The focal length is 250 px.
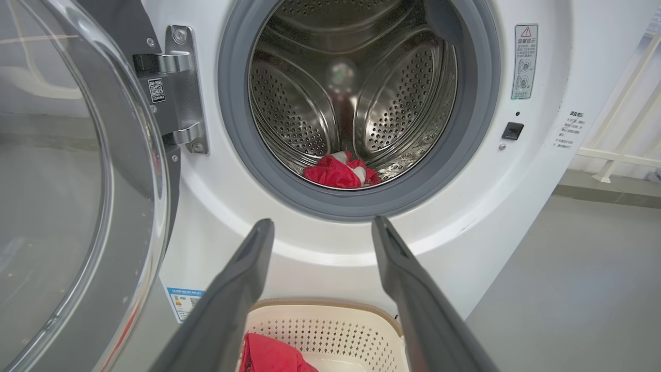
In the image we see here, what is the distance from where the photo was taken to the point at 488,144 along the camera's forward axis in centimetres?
31.8

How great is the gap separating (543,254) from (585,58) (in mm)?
761

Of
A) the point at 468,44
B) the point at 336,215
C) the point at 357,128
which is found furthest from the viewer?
the point at 357,128

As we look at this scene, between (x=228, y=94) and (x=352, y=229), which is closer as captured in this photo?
(x=228, y=94)

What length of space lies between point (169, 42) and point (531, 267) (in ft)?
3.222

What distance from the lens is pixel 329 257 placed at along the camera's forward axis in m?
0.398

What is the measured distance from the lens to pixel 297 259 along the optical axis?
39.0 centimetres

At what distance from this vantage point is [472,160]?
331mm

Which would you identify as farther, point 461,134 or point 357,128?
point 357,128

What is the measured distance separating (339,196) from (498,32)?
0.271m

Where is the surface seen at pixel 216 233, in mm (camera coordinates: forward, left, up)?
(362, 158, -78)

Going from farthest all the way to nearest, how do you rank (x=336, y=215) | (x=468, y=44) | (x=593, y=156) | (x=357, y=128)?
(x=593, y=156), (x=357, y=128), (x=336, y=215), (x=468, y=44)

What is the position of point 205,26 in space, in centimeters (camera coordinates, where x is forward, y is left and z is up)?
(24.8, 12.1, 15.2)

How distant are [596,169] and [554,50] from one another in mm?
1323

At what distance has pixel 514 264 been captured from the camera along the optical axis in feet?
2.397

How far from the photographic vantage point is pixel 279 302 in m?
0.416

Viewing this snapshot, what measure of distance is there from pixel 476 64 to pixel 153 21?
1.093 feet

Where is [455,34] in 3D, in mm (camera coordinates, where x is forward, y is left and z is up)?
(284, -145, 164)

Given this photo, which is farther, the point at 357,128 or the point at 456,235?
the point at 357,128

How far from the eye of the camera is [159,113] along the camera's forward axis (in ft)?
0.768

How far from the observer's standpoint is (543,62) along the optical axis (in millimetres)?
269

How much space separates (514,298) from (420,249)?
457 millimetres

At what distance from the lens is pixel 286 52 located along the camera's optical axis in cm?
53.3
